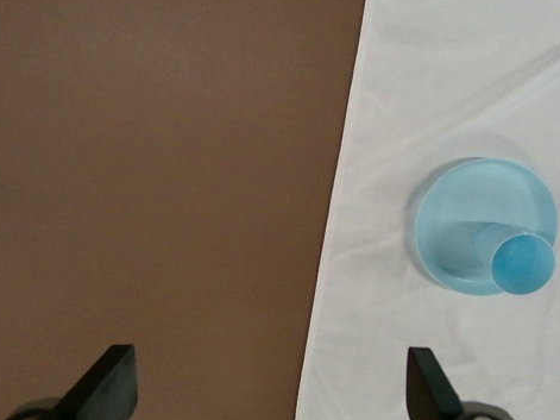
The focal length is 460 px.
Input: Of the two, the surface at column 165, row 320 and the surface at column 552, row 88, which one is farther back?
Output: The surface at column 165, row 320
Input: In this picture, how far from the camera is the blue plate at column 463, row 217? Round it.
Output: Approx. 60 centimetres
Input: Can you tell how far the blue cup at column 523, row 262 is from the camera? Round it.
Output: Approx. 54 centimetres
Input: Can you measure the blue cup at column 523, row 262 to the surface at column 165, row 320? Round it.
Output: Approx. 48 centimetres
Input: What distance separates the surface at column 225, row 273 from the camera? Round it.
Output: Approx. 64 centimetres
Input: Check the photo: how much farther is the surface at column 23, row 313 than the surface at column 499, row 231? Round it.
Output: Approx. 9 centimetres
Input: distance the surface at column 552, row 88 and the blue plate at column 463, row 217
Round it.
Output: Approx. 19 centimetres
